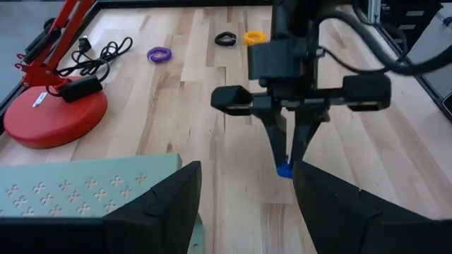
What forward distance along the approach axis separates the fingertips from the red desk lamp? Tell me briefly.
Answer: Estimated 23.4 cm.
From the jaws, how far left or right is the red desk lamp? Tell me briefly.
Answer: 29.0 cm left, more or less.
